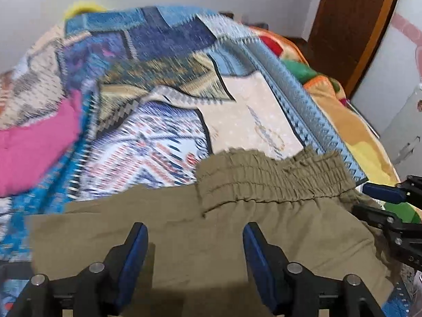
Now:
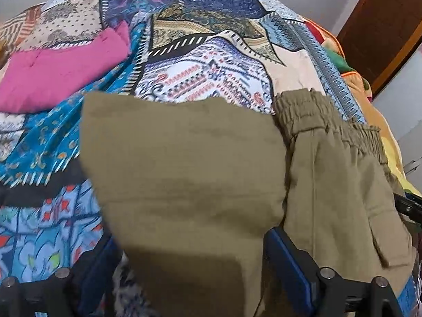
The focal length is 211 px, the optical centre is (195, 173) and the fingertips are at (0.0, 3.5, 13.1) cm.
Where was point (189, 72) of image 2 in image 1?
[118, 155]
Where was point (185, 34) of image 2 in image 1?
[124, 102]
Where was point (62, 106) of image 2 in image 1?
[35, 191]
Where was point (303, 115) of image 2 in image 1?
[213, 189]
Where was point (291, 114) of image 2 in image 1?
[204, 188]
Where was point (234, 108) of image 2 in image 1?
[154, 191]
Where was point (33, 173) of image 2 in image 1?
[24, 252]
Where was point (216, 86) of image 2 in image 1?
[144, 163]
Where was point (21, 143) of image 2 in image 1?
[10, 226]
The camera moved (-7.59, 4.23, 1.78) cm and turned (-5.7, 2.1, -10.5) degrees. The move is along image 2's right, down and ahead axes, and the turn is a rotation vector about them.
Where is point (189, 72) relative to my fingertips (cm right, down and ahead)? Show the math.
Same point in image 1: (118, 155)
Lens distortion: large, but it has little effect on this depth
Without the rotation = (118, 155) rotated by (5.7, -2.1, 10.5) degrees = (114, 118)
Shift in x = 114 − 189 = -75 px
Pixels from centre = 114 − 195 = -81 px
Depth = (focal length × move right − pixels from centre × move ahead) ÷ shift = (211 × (-7.59) − (-81) × 1.78) ÷ (-75) = (-1601.49 − (-144.18)) ÷ (-75) = -1457.31 ÷ (-75) = 19.4 cm
Right of the camera ≈ -0.6 cm
Down from the camera ≈ -10.1 cm
From the fingertips = (right, down, depth) − fingertips = (-0.6, -10.1, 19.4) − (0.0, 3.5, 13.1) = (-0.6, -13.6, 6.3) cm
Would the fingertips close on that exact spot? no
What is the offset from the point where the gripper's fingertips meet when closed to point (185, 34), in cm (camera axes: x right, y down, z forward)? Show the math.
Same point in image 1: (124, 102)
Lens distortion: too large to triangulate
Depth ≈ 23.9 cm
Right of the camera ≈ -1.3 cm
Down from the camera ≈ -18.7 cm
From the fingertips = (right, down, depth) − fingertips = (-1.3, -18.7, 23.9) − (0.0, 3.5, 13.1) = (-1.3, -22.2, 10.8) cm
Would the fingertips close on that exact spot? no
